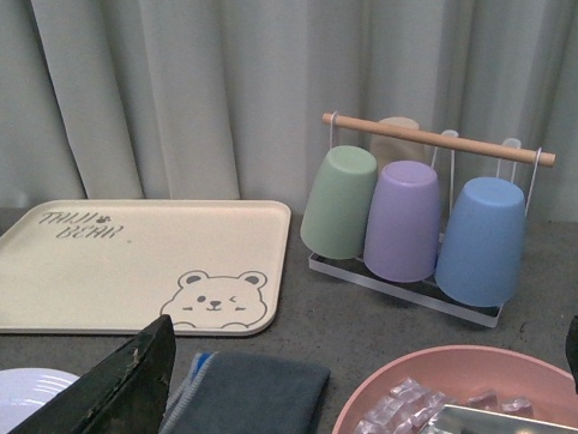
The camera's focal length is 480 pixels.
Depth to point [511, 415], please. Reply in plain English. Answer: Its depth is about 0.318 meters.
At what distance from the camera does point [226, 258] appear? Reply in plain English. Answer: Close to 0.620 meters.
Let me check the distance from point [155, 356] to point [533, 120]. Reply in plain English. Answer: Roughly 0.652 meters.
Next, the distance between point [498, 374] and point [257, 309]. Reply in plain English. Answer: Around 0.270 meters, point to point.
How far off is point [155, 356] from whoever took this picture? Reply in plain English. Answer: It's roughly 0.090 meters from the lens.
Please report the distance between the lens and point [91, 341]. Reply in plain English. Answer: Somewhere near 0.510 meters.
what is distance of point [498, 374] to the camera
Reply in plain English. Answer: I'd say 0.335 meters.
